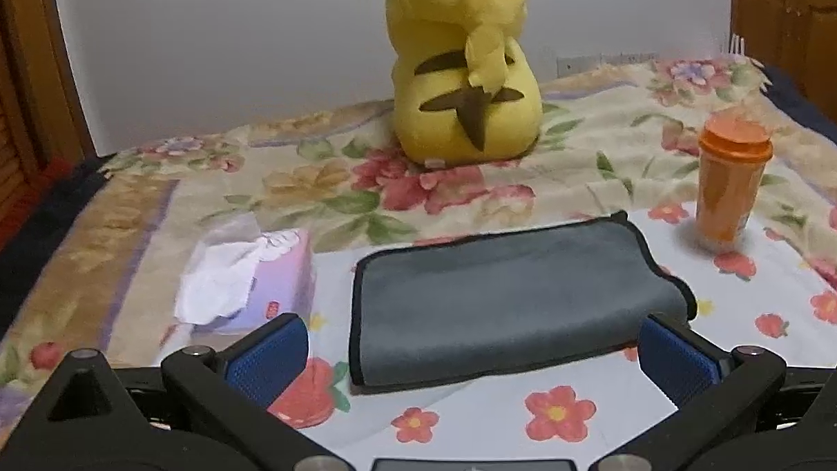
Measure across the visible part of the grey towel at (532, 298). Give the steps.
True size ≈ 29.3 cm
Edge pixels: (350, 327), (671, 276)
Size in the image = √((671 - 350)² + (327 - 276)²) = 325 px
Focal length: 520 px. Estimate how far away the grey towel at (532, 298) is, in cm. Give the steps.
Depth = focal length × true size / size in the image = 520 × 29.3 / 325 = 46.9 cm
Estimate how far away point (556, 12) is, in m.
1.697
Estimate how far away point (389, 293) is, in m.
0.477
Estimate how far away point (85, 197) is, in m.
0.669
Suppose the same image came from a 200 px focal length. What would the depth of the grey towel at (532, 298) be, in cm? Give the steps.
Depth = focal length × true size / size in the image = 200 × 29.3 / 325 = 18.0 cm
